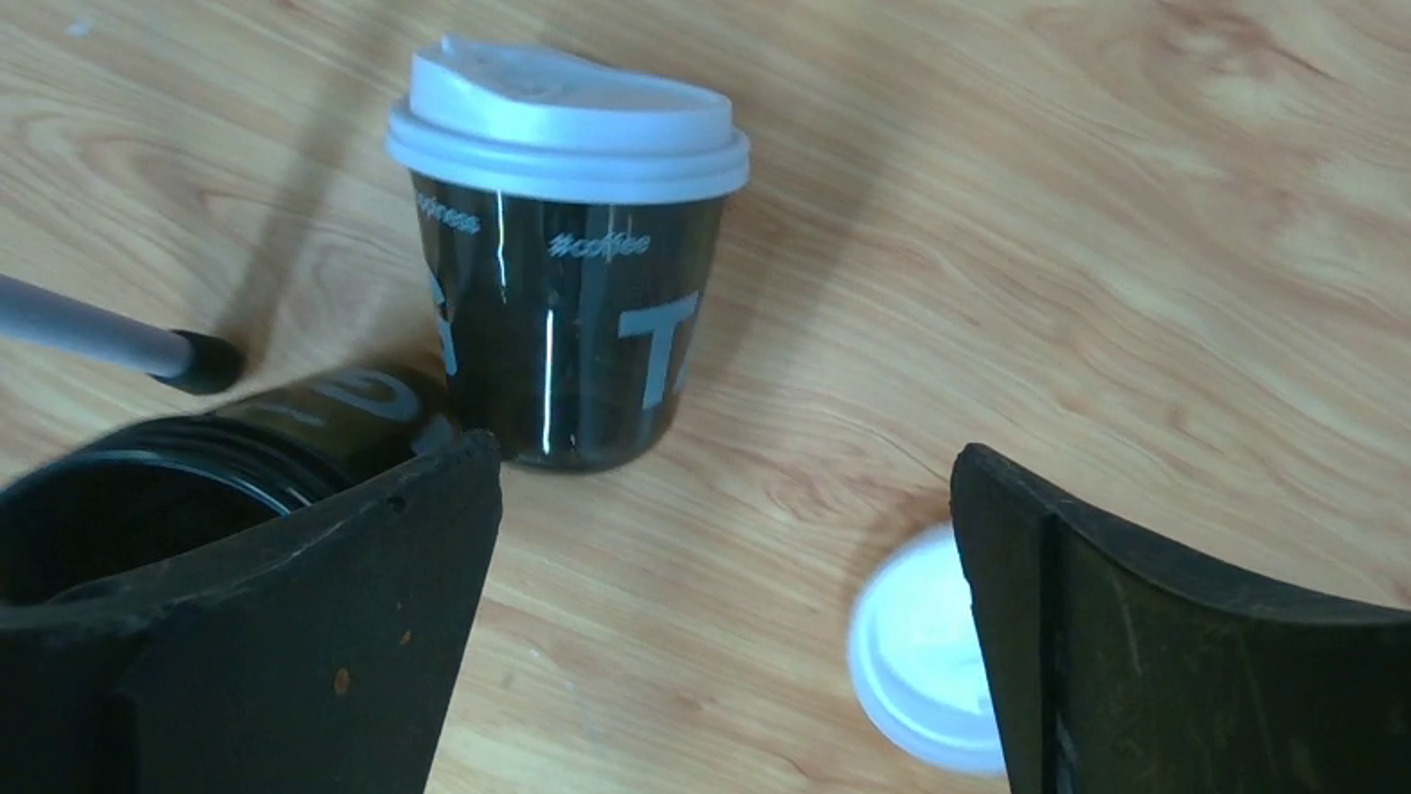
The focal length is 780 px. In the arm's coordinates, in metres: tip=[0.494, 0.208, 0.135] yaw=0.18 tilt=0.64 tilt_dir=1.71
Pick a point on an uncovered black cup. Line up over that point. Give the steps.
Uncovered black cup: at (126, 497)
Where the gripper would land: (732, 329)
Error right in the image: about -0.133 m
Error up in the image: about -0.015 m
Image right, in the arm's axes = (cos(yaw), sin(yaw)) = (cos(0.18), sin(0.18)) = (0.984, 0.179)
Image up, in the arm's axes = (-sin(yaw), cos(yaw)) = (-0.179, 0.984)
Move = error right * image right + error up * image up = -0.133 * (0.984, 0.179) + (-0.015) * (-0.179, 0.984) = (-0.128, -0.039) m
New position = tip + move = (0.494, 0.208) + (-0.128, -0.039) = (0.366, 0.169) m
Length of the move = sqrt((-0.128)^2 + (-0.039)^2) = 0.134 m
Lined up to begin with (within 0.02 m)? 0.134 >= 0.02, so no
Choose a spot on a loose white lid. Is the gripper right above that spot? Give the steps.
Loose white lid: at (909, 650)
Where the gripper would land: (732, 329)
Error right in the image: about 0.063 m
Error up in the image: about -0.119 m
Image right, in the arm's axes = (cos(yaw), sin(yaw)) = (cos(0.18), sin(0.18)) = (0.984, 0.179)
Image up, in the arm's axes = (-sin(yaw), cos(yaw)) = (-0.179, 0.984)
Move = error right * image right + error up * image up = 0.063 * (0.984, 0.179) + (-0.119) * (-0.179, 0.984) = (0.083, -0.106) m
New position = tip + move = (0.494, 0.208) + (0.083, -0.106) = (0.577, 0.102) m
Length of the move = sqrt(0.083^2 + (-0.106)^2) = 0.135 m
Lined up (within 0.02 m)? 0.135 >= 0.02, so no
